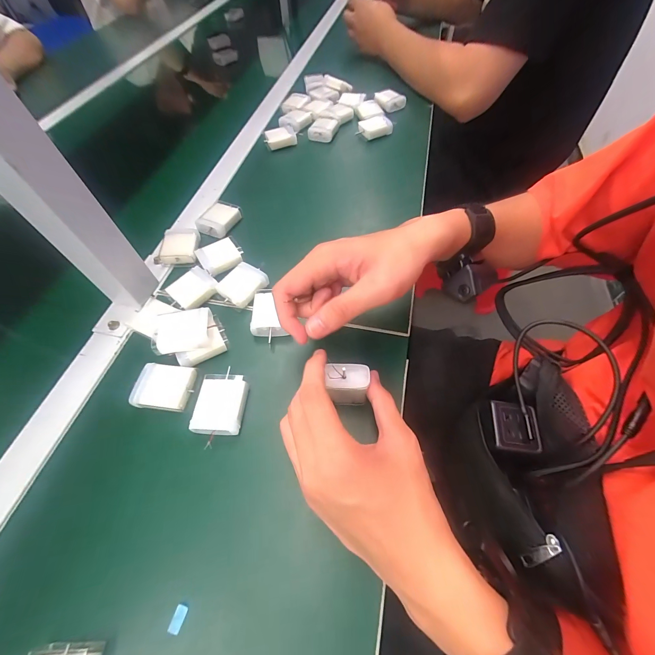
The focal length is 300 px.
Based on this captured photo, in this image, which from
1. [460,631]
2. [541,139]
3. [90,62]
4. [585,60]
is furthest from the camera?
[90,62]

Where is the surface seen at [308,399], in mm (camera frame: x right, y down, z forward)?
(-13, 47, 197)

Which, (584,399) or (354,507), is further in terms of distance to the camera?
(584,399)

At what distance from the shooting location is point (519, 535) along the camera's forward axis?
0.292 metres

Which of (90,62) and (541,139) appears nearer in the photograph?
(541,139)

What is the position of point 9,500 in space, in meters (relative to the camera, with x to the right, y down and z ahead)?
(-0.260, 0.142, 0.246)

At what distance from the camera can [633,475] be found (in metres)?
0.247

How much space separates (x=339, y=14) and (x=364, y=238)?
3.487 feet

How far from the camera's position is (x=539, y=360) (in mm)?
338

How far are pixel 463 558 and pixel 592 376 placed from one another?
27.1 centimetres

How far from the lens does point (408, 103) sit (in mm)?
564

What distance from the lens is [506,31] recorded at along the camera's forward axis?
1.549 ft

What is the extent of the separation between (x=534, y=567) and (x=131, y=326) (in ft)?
1.524

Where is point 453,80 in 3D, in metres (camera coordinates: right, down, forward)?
(0.222, -0.436, 0.529)

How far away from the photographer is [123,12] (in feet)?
3.904

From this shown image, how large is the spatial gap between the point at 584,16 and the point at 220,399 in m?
0.814

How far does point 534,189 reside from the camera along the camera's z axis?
0.348m

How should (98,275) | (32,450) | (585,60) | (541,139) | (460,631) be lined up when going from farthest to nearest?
(541,139), (585,60), (98,275), (32,450), (460,631)

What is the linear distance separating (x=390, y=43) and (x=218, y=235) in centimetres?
59.8

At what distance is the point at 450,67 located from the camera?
20.77 inches

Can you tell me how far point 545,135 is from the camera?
0.663 meters

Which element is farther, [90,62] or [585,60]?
[90,62]

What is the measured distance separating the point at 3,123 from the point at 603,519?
571mm
